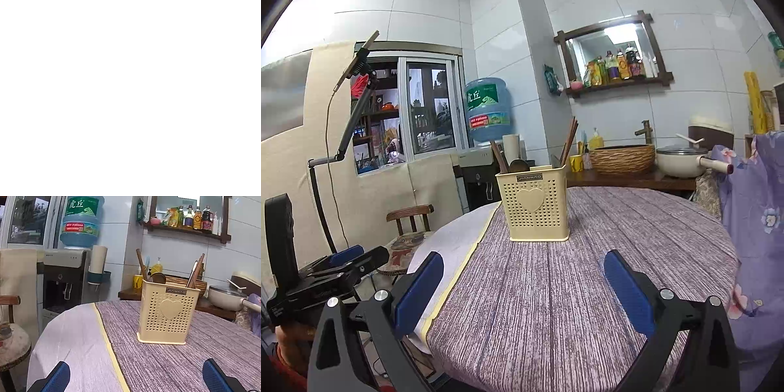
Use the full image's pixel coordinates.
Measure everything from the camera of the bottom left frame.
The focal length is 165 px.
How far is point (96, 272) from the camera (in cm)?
92.2
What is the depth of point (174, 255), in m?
1.346
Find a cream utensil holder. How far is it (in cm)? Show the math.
Location: (166, 316)
Endpoints: (140, 307), (193, 313)
Apparent size = sqrt((193 - 140)^2 + (313 - 307)^2) = 53 px
Actual size ≈ 13.6 cm
Distance from the camera = focal length * actual size / apparent size = 165 * 13.6 / 53 = 42.3 cm
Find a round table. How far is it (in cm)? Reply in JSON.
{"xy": [189, 389], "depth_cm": 25.7}
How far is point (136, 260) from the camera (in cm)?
133.8
